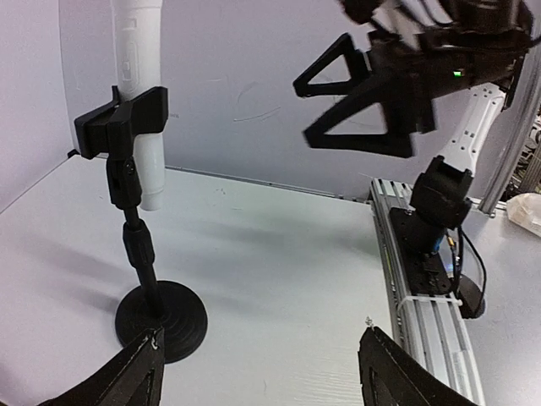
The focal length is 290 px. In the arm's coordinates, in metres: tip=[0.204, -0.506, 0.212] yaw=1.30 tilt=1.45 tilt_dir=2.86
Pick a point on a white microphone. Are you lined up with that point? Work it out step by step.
White microphone: pixel (139, 51)
Going straight down, the gripper lands: below the picture
Gap right in the picture ~ -0.092 m
Gap up in the picture ~ 0.142 m
Picture right, in the arm's axes = (cos(yaw), sin(yaw)) = (cos(1.30), sin(1.30)) = (0.267, 0.964)
Picture up, in the arm's axes = (-sin(yaw), cos(yaw)) = (-0.964, 0.267)
Move = gap right * picture right + gap up * picture up = -0.092 * (0.267, 0.964) + 0.142 * (-0.964, 0.267) = (-0.161, -0.051) m
New position = tip + move = (0.204, -0.506) + (-0.161, -0.051) = (0.043, -0.557) m
Distance to move = sqrt((-0.161)**2 + (-0.051)**2) = 0.169 m
Lined up (within 0.02 m)? 0.169 >= 0.02, so no
